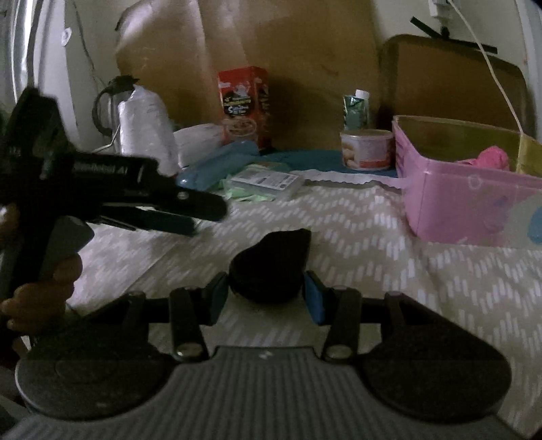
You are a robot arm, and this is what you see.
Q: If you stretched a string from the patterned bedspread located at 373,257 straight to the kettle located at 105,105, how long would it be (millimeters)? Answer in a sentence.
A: The direct distance between the patterned bedspread located at 373,257 and the kettle located at 105,105 works out to 723 mm.
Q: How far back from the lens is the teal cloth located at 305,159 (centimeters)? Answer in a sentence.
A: The teal cloth located at 305,159 is at a depth of 42.9 cm.
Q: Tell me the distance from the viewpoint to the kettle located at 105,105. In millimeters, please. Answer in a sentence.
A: In camera coordinates, the kettle located at 105,105 has a depth of 548 mm.
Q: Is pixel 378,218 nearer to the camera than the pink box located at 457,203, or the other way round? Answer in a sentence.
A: The pink box located at 457,203 and pixel 378,218 differ in depth, and the closer of them is the pink box located at 457,203.
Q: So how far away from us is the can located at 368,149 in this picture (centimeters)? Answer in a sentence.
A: The range from the camera to the can located at 368,149 is 32.6 cm.
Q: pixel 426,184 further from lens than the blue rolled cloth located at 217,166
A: No
